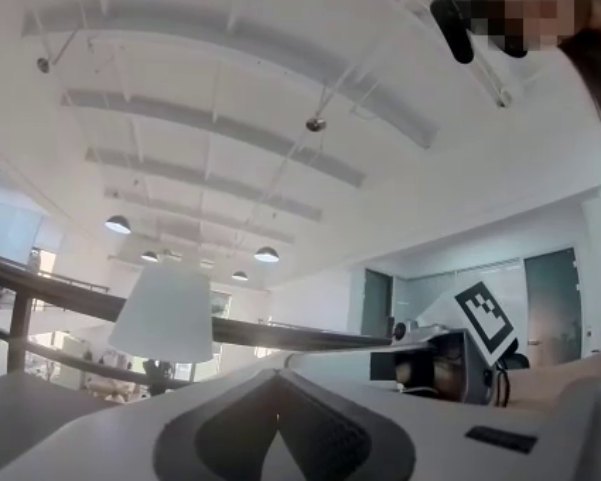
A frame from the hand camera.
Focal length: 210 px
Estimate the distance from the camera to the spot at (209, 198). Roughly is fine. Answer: In camera coordinates, the spot at (209, 198) has a depth of 4.4 metres.
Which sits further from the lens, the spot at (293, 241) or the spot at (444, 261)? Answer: Comparing the spot at (444, 261) with the spot at (293, 241), the object at greater depth is the spot at (293, 241).
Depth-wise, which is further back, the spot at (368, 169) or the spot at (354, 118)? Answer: Of the spot at (368, 169) and the spot at (354, 118), the more remote from the camera is the spot at (368, 169).
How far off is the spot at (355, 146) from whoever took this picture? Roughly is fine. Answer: In camera coordinates, the spot at (355, 146) has a depth of 3.1 metres.
